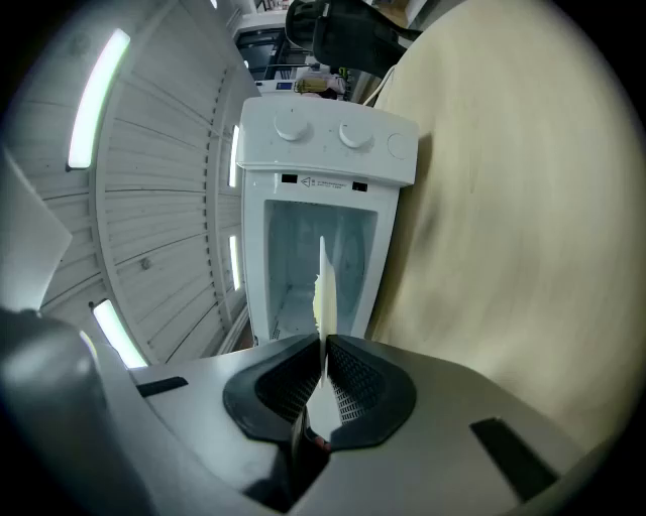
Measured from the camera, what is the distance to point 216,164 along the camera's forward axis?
2115 mm

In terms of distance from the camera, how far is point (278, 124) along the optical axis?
0.145 meters

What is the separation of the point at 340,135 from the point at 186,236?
2.726 metres

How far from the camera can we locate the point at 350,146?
0.549 ft

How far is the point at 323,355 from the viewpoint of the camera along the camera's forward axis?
3.95 inches

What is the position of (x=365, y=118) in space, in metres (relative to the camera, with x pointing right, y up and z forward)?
(0.054, 0.180, 0.154)

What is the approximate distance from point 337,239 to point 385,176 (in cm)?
33.2

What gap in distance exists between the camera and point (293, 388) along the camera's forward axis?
0.236ft

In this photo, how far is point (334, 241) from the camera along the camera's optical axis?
52.2 centimetres

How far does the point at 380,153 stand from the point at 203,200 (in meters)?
3.083

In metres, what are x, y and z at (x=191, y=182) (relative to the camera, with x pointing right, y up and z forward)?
(-2.089, 1.164, 1.807)

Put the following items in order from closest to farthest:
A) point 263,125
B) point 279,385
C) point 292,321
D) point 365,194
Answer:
1. point 279,385
2. point 263,125
3. point 365,194
4. point 292,321

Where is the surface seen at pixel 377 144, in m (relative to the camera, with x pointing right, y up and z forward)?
(0.070, 0.148, 0.169)

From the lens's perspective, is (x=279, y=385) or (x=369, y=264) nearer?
(x=279, y=385)

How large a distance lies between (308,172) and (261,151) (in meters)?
0.069

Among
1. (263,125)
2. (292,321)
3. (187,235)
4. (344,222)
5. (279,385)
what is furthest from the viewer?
(187,235)

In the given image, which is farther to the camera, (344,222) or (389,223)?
(344,222)

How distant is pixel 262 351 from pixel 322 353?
0.045m

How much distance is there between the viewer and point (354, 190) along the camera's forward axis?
219mm

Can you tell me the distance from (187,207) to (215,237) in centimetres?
73.8

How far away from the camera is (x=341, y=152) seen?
173 mm

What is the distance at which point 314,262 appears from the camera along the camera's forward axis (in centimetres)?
53.7

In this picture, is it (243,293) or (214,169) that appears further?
(243,293)
